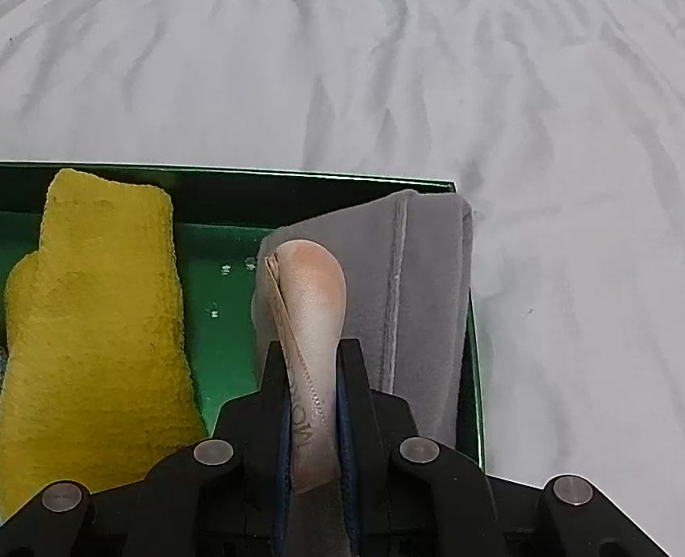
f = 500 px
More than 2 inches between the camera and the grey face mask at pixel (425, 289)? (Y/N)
Y
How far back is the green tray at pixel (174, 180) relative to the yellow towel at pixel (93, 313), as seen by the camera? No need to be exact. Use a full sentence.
Subtracting the depth of the yellow towel at pixel (93, 313) from that of the green tray at pixel (174, 180) gives 1 inch.
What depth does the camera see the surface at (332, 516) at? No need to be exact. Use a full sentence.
The camera is separated from the surface at (332, 516) by 4 inches.
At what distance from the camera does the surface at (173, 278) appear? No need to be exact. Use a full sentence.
The surface at (173, 278) appears at a camera distance of 6 inches.
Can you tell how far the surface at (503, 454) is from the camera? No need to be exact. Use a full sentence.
The range from the camera to the surface at (503, 454) is 6 inches.
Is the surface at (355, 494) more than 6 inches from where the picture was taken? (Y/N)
N
